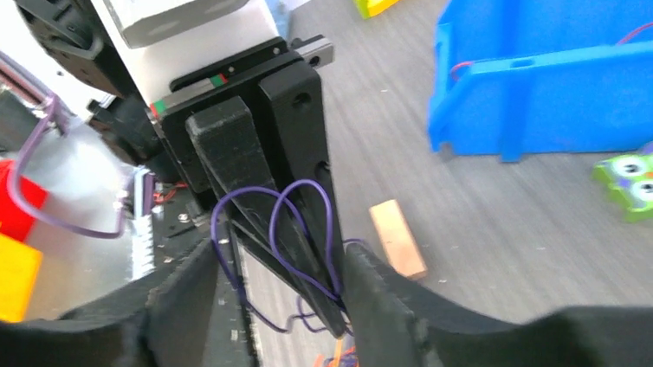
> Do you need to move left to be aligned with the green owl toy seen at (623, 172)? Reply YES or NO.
NO
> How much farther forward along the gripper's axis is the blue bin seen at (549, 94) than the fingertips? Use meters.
0.150 meters
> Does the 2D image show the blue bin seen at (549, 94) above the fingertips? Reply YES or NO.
YES
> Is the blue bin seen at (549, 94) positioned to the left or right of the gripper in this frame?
right
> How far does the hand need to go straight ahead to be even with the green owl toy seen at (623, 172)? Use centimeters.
11.5 centimeters
